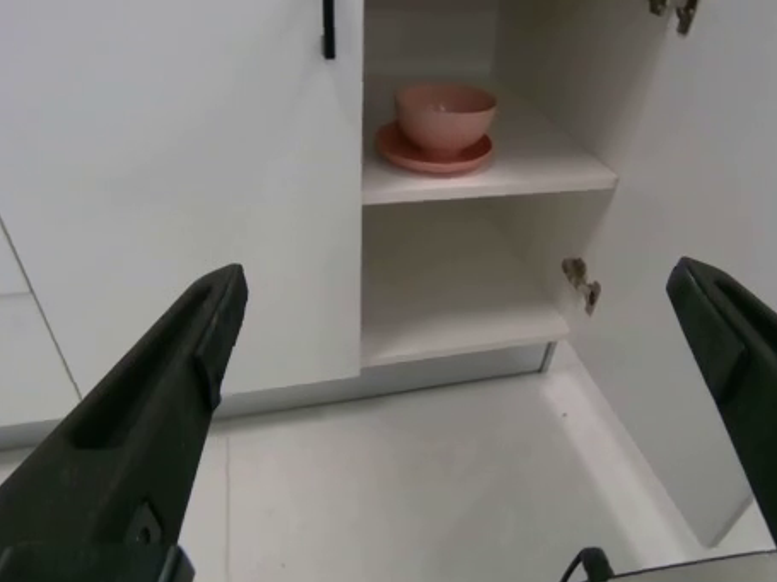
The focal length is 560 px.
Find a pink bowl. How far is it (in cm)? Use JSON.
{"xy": [444, 122], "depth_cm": 70.6}
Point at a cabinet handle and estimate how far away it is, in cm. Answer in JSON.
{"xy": [330, 33], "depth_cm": 51.9}
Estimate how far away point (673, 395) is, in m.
0.746
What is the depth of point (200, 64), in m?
0.520
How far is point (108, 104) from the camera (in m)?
0.523
